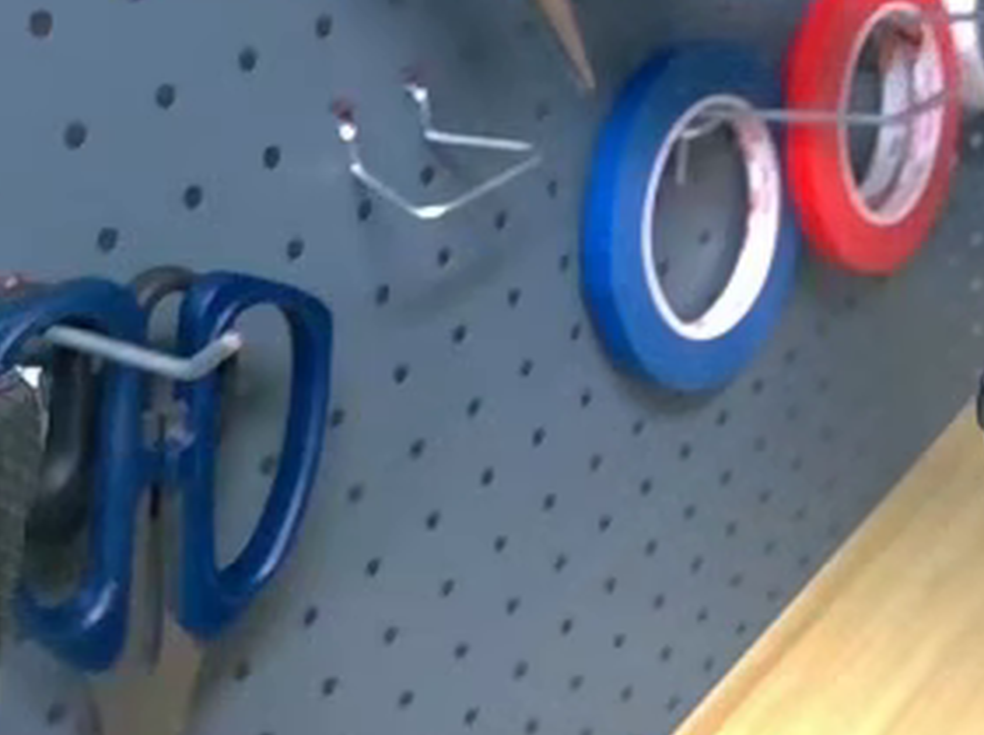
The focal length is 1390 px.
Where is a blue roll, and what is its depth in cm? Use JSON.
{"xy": [695, 89], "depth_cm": 41.8}
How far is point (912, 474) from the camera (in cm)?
58.5
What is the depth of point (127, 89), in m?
0.299
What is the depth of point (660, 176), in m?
0.417
